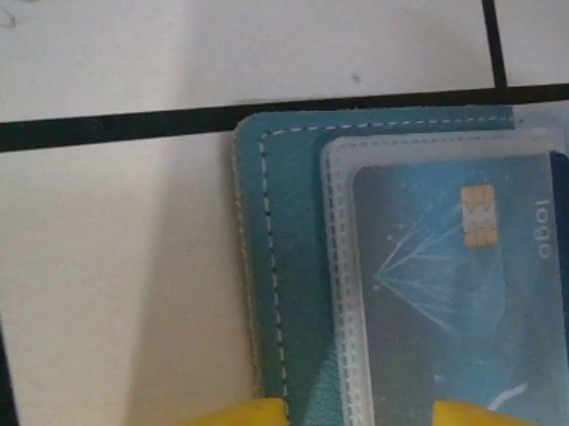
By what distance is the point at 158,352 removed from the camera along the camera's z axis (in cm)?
9.0

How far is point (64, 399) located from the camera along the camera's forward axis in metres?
0.084

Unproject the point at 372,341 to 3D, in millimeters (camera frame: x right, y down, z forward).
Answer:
(14, 21, 97)

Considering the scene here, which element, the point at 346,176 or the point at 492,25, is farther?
the point at 492,25

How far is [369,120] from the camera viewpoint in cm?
9.9

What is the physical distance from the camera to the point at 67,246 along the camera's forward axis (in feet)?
0.280

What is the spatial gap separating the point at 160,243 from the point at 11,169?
2.2 cm

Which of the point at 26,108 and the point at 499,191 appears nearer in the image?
the point at 26,108

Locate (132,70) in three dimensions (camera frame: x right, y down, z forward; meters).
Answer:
(-0.022, -0.021, 0.090)

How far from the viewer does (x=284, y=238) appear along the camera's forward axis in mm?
93

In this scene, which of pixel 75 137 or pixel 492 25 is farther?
pixel 492 25

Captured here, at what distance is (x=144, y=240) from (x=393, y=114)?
0.045 metres

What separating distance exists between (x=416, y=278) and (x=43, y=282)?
0.057 metres

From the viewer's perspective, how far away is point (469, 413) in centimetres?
8.2

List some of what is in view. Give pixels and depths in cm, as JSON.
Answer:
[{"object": "blue-grey credit card", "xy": [471, 285], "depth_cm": 10.4}, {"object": "teal card holder", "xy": [276, 238], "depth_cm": 9.3}]

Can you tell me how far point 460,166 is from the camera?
104 millimetres

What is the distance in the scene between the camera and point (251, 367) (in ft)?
0.315
